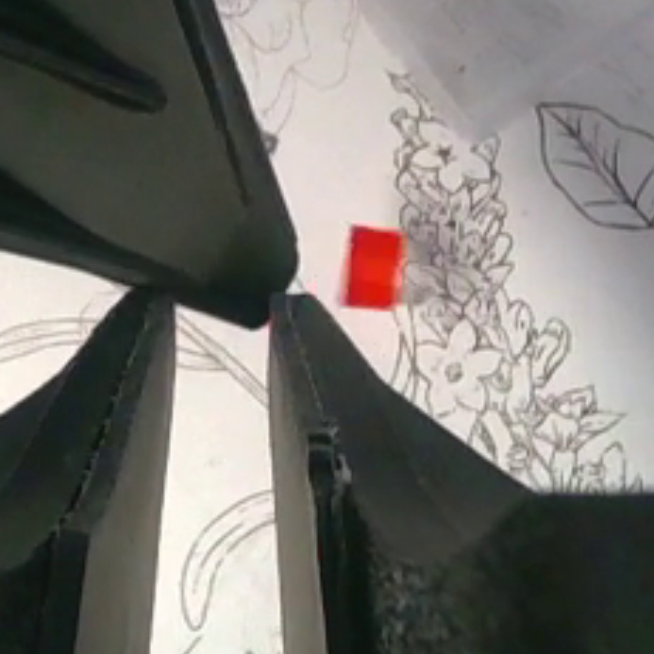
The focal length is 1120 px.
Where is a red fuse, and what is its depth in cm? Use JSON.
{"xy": [375, 261], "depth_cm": 27.5}
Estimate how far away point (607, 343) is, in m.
0.265
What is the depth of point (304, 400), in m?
0.105
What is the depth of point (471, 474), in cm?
8.6
